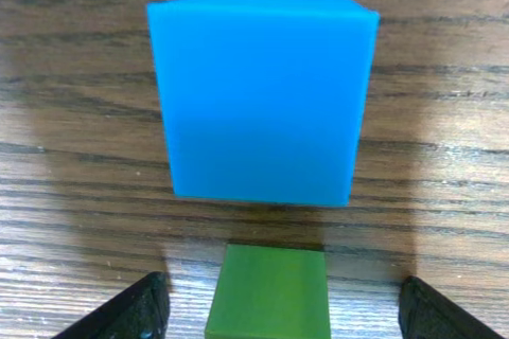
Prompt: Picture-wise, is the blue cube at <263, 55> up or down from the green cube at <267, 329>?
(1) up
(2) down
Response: 1

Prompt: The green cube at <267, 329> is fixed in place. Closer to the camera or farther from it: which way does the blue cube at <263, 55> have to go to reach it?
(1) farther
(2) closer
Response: 1

